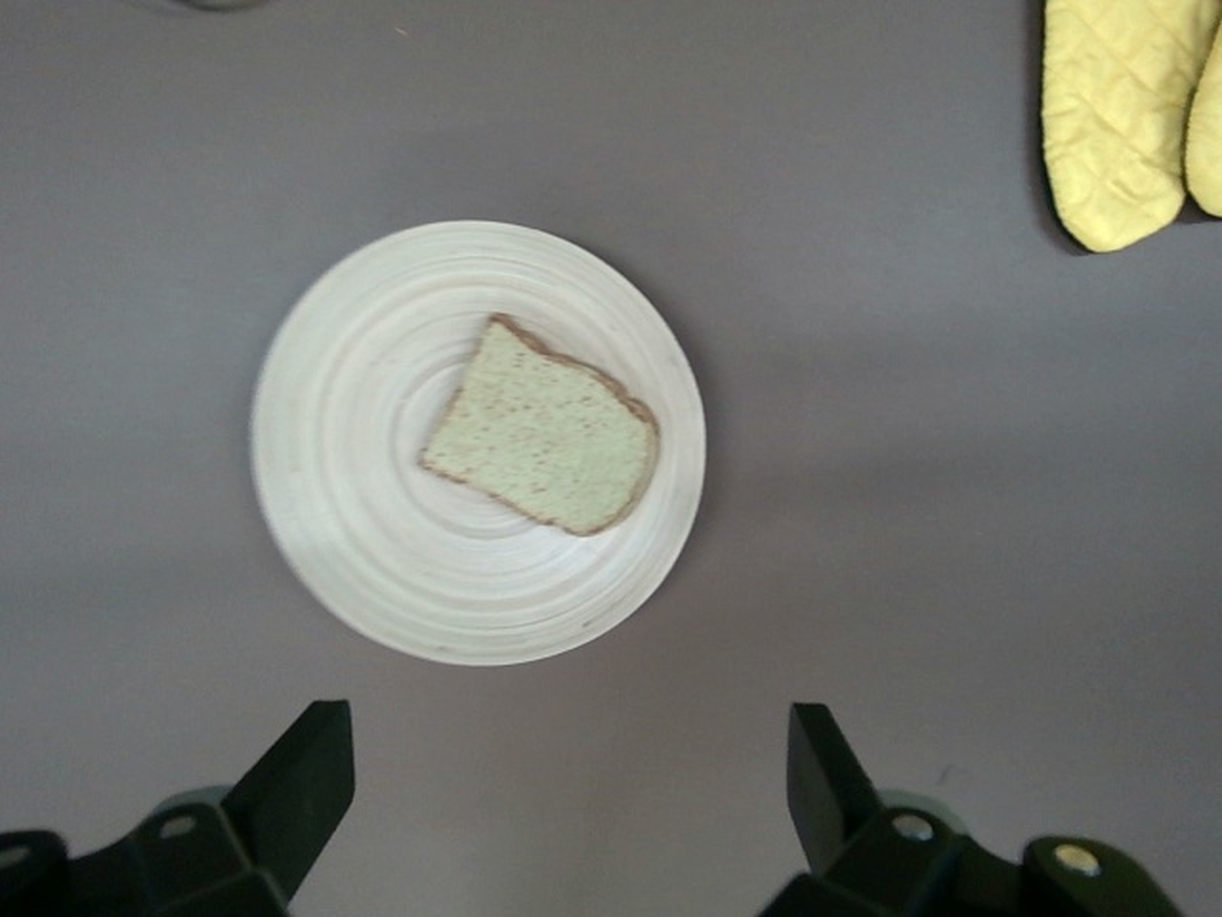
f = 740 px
Question: Do you know how wide the toast is?
Answer: 14.4 cm

Question: What is the Euclidean distance between the plate at column 363, row 497 and the toast at column 545, row 426?
Answer: 14.1 cm

